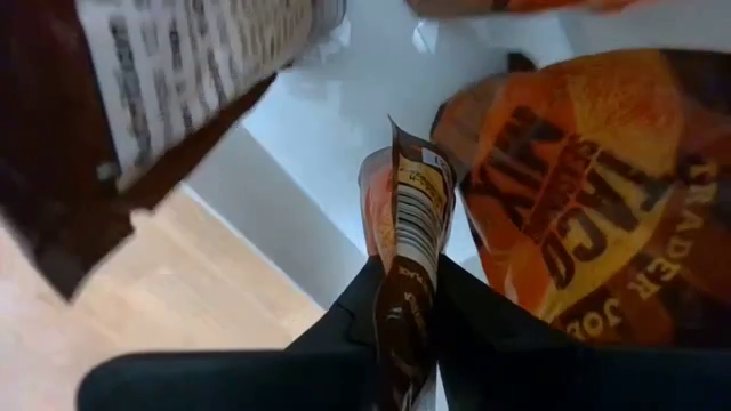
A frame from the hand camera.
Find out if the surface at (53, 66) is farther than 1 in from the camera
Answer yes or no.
yes
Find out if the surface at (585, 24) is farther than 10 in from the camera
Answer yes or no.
no
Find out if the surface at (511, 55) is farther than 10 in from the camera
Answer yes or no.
no
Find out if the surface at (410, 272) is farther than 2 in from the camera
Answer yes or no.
yes
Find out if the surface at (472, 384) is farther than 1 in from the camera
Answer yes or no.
yes
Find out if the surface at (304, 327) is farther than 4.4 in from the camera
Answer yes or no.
yes
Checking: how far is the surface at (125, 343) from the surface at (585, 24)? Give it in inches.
Approximately 11.7 in.
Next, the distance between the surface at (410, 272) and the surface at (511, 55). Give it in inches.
Roughly 4.2 in.
